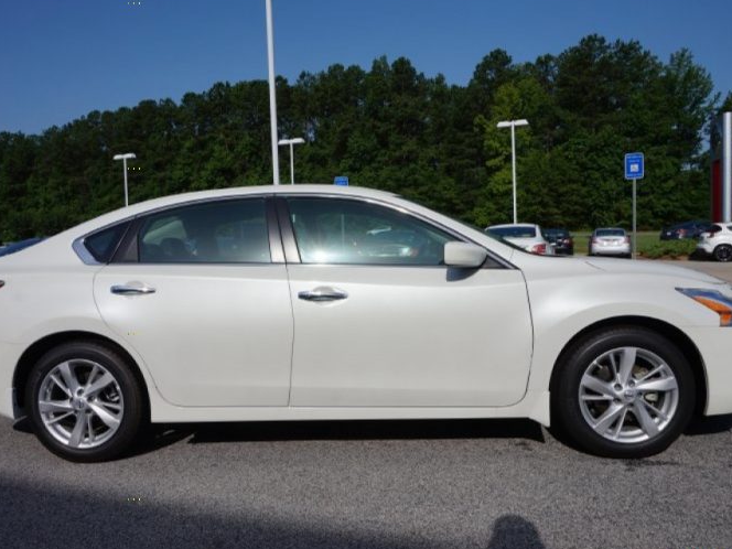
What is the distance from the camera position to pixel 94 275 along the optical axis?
14.2ft

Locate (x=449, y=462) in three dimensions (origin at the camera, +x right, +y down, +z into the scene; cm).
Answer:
(47, 107, 427)

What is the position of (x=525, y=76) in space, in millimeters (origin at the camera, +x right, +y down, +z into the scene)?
(16426, -20430, 77999)

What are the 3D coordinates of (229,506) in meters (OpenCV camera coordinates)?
(-0.67, 1.14, 3.67)

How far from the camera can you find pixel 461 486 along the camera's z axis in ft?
12.7

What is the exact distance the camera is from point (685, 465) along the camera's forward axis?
4.15 metres

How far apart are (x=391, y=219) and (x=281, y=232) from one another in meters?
0.65

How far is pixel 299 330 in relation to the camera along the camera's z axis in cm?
415

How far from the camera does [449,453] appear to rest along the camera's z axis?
14.5ft

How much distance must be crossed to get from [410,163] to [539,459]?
65161 millimetres

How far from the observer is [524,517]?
3.47 meters

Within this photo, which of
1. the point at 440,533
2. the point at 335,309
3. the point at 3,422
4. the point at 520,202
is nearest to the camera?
the point at 440,533

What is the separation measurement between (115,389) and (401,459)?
5.62 ft

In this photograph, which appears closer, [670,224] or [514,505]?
[514,505]

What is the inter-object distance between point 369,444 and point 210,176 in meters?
69.3

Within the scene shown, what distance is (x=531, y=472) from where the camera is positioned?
4065 mm

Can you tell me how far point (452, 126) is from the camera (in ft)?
234

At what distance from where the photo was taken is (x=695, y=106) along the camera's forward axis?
74.2m

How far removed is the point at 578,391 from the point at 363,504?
1.38 meters

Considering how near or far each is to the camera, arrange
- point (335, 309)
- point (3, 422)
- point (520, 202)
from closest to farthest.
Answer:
point (335, 309) → point (3, 422) → point (520, 202)

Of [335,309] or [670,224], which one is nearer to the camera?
[335,309]

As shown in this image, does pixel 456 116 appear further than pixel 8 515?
Yes

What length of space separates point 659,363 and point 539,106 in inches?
2831
